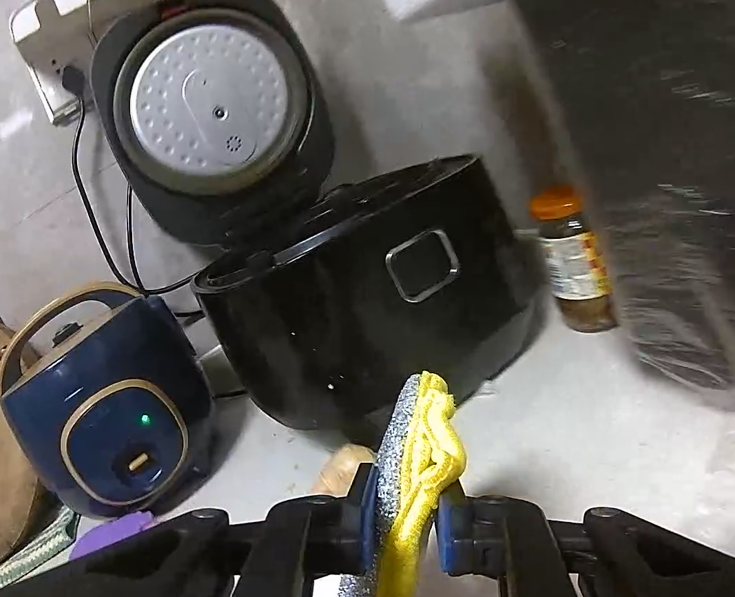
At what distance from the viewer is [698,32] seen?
15.0 centimetres

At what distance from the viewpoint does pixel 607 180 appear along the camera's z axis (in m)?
0.243

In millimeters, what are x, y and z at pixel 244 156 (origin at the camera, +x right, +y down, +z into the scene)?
(-146, -169, 580)

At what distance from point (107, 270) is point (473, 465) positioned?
51.4 centimetres

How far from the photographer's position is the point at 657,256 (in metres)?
0.237

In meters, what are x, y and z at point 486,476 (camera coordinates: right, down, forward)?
(0.075, 0.113, 0.306)

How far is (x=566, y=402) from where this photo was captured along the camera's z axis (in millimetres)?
336

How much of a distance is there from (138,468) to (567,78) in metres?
0.439

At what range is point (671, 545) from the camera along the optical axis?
66mm

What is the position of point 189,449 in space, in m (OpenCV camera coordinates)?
(-0.169, 0.137, 0.445)

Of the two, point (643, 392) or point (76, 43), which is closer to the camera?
point (643, 392)

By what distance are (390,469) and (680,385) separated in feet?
0.880

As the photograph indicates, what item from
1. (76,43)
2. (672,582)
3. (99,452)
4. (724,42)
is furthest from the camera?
(76,43)

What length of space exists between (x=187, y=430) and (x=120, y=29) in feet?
1.477

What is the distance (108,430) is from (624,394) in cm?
41.0

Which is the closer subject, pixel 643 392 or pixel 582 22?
pixel 582 22

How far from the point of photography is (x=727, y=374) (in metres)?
0.224

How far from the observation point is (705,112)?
0.169 m

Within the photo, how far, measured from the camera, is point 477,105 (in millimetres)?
495

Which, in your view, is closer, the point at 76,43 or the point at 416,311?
the point at 416,311

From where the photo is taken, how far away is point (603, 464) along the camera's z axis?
26.6 centimetres

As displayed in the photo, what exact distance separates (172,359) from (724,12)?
0.485 m

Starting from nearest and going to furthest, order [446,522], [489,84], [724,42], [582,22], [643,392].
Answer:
[446,522] → [724,42] → [582,22] → [643,392] → [489,84]
